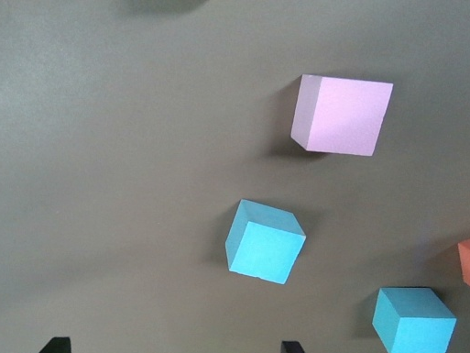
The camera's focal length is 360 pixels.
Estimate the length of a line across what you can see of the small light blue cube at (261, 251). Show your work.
Actual size ≈ 7.8 cm
Endpoints: (253, 276), (276, 208)
Apparent size = √((276 - 253)² + (276 - 208)²) = 72 px
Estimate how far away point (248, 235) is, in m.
0.347
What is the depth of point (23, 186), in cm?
38.5
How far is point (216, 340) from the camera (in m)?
0.481
